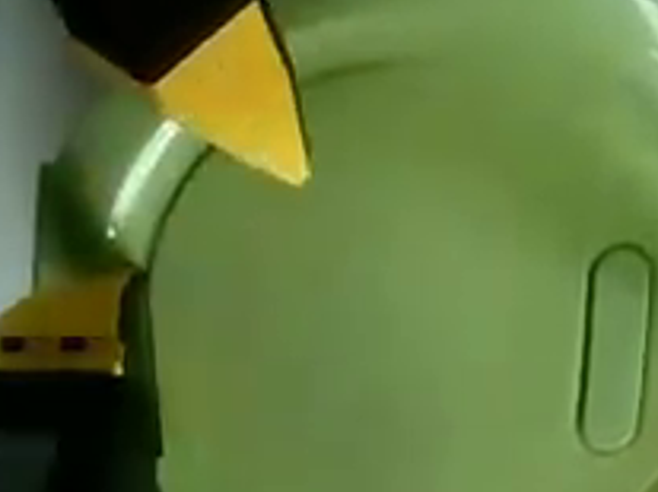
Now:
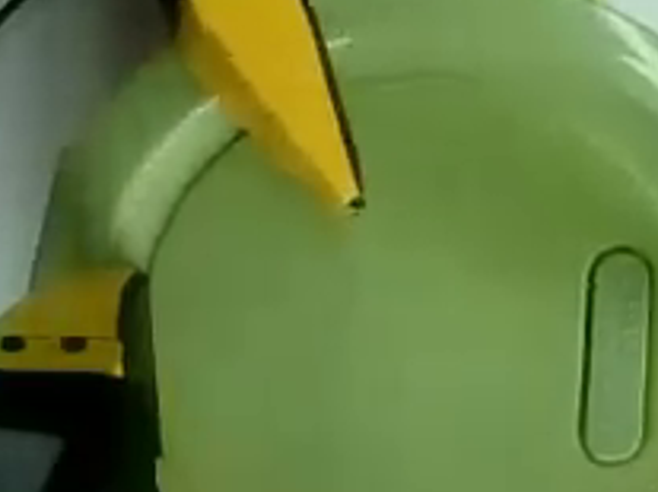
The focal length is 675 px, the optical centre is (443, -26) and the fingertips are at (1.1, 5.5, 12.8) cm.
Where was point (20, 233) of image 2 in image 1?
[22, 226]
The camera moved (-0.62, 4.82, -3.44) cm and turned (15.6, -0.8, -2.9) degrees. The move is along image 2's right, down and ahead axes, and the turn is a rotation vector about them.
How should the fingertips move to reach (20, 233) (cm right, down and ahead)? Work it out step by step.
In image 1: (22, 226)
Lens distortion: too large to triangulate
Depth: about 18.2 cm
Right of the camera: about -14.2 cm
Down from the camera: about 8.7 cm
Offset = (right, down, depth) - fingertips = (-14.2, 8.7, 18.2) - (1.1, 5.5, 12.8) = (-15.3, 3.2, 5.4) cm
Would closing now pinch that exact spot? no
